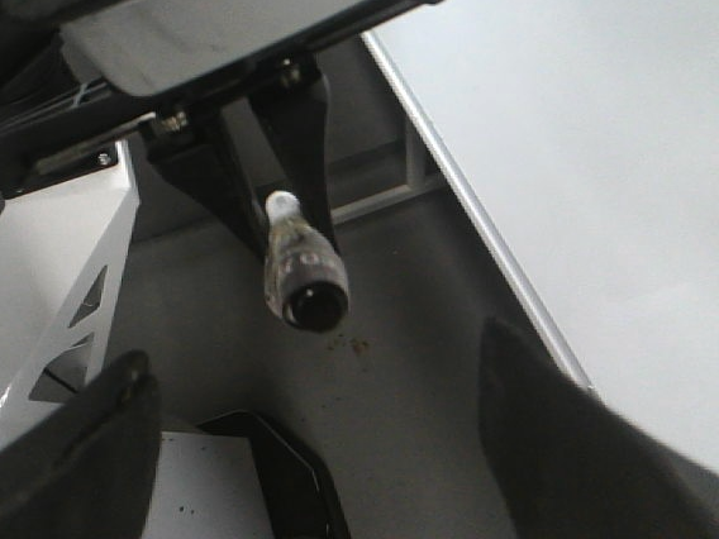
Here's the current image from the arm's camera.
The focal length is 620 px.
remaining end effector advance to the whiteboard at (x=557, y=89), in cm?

approximately 36.8 cm

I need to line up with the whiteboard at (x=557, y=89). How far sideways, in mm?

176 mm to the right

